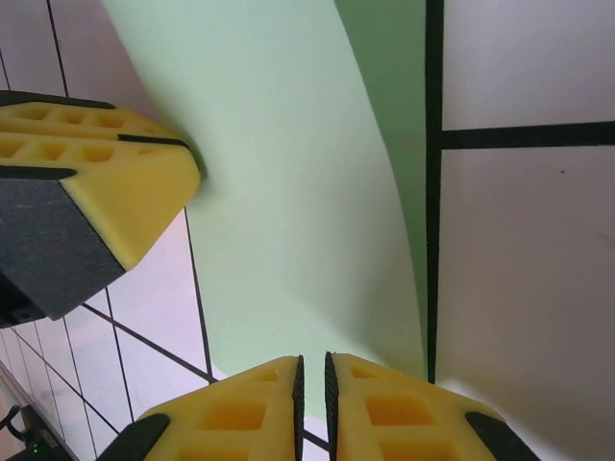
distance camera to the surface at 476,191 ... 7.9 centimetres
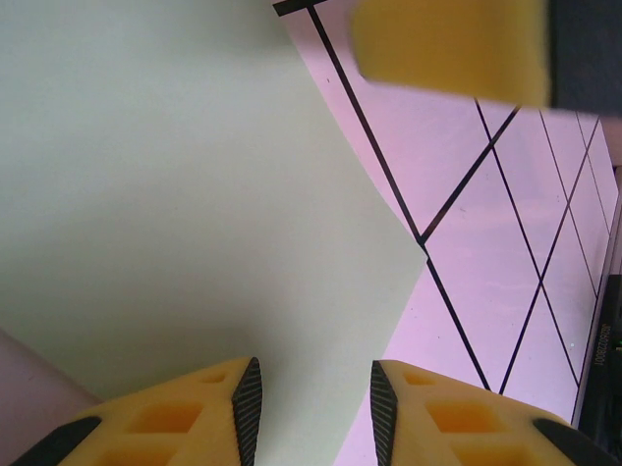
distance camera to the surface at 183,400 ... 7.0 centimetres
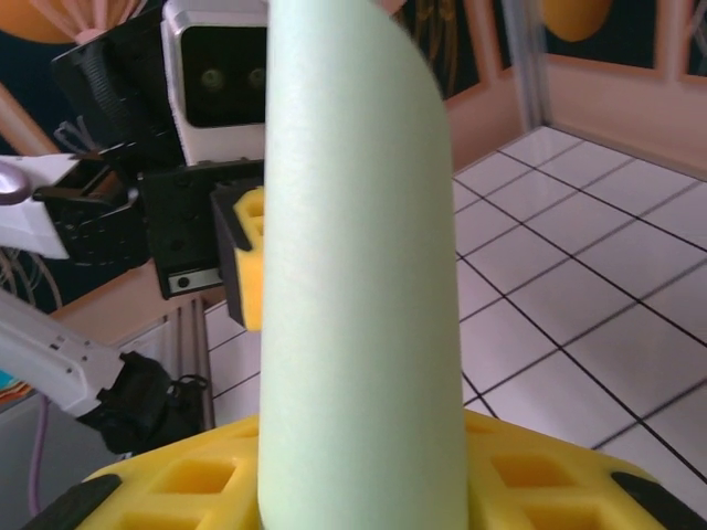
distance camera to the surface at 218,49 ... 16.4 centimetres
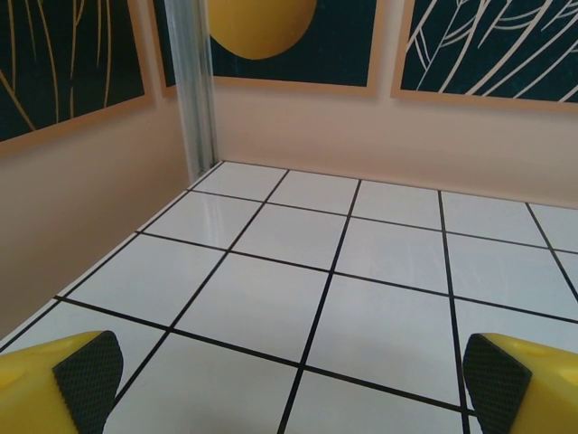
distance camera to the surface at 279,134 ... 51.6 centimetres
